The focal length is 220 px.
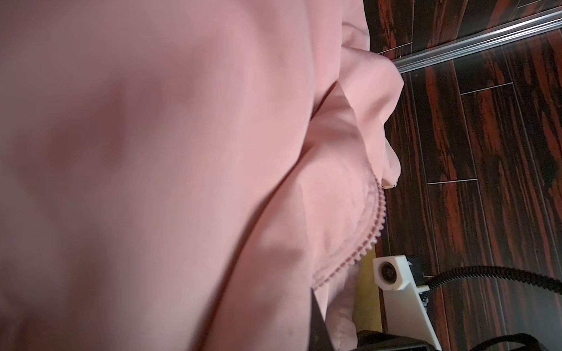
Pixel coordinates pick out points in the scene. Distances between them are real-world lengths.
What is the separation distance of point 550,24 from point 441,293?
68.1cm

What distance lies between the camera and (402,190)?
0.599m

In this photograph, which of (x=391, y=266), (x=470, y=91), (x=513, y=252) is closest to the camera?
(x=391, y=266)

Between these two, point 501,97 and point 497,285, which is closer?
point 497,285

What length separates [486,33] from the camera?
0.544 metres

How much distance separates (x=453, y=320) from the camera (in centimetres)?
49.8

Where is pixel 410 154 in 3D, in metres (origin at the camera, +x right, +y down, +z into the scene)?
(0.376, -0.056, 0.606)

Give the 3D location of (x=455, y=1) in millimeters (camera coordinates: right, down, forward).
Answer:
(398, -373, 474)

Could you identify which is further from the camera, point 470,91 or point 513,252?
point 470,91

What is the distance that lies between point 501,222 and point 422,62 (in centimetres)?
45.6

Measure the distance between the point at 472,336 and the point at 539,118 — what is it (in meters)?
0.510

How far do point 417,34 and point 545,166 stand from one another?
0.428 metres

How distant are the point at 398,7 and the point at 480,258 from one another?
59.0 cm

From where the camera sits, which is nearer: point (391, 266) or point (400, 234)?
point (391, 266)

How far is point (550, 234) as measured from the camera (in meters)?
0.438

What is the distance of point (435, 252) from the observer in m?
0.537

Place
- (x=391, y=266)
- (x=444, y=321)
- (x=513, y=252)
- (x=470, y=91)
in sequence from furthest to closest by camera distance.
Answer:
(x=470, y=91), (x=444, y=321), (x=513, y=252), (x=391, y=266)

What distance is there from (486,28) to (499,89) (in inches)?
6.11

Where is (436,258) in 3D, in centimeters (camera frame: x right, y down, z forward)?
(40.2, 20.1, 53.3)

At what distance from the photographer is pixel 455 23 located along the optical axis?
1.736ft

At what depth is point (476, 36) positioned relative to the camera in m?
0.554

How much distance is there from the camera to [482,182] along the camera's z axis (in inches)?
20.21

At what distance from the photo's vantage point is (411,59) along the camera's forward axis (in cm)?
63.2
